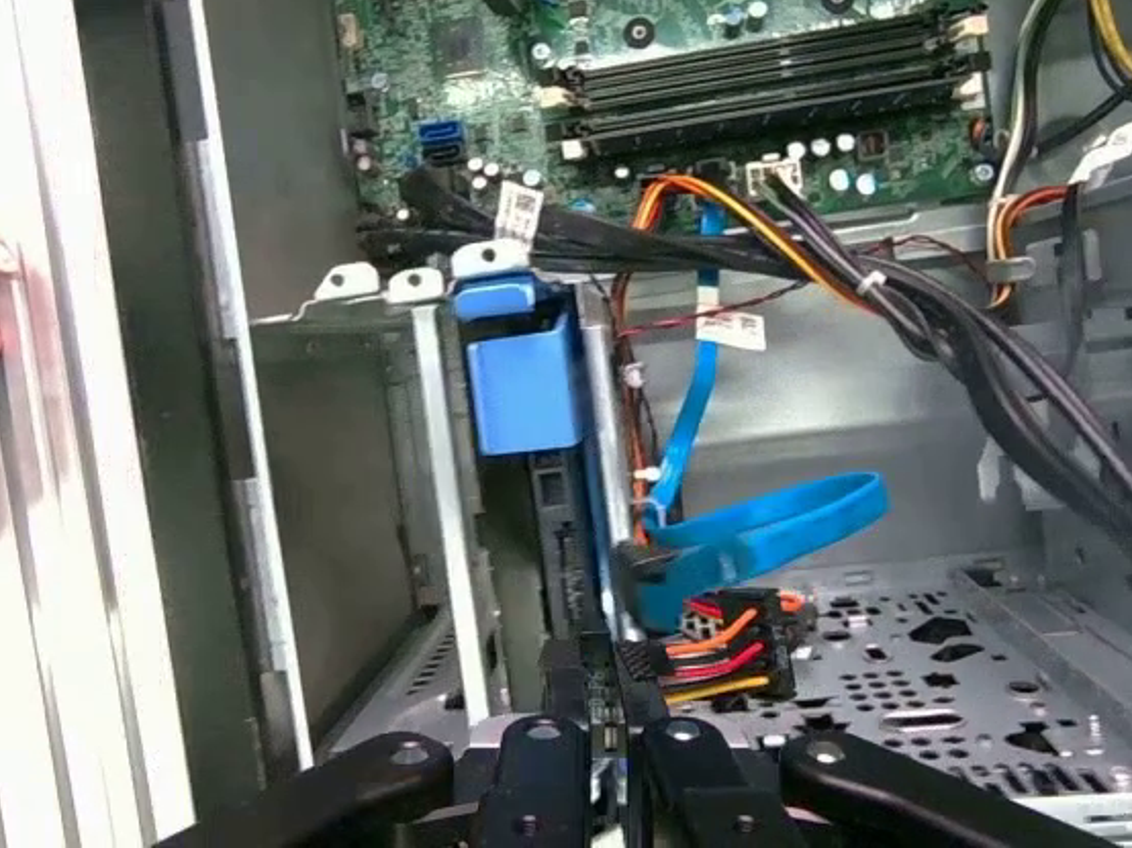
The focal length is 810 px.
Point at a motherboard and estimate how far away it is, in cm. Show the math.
Pixel: (573, 31)
Endpoints: (340, 42), (981, 42)
Apparent span = 981 - 340 = 641 px
Real span ~ 24.3 cm
Distance = focal length * real span / apparent span = 810 * 24.3 / 641 = 30.7 cm
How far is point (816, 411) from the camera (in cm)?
33.0
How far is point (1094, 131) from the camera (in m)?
0.304
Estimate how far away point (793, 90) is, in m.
0.301
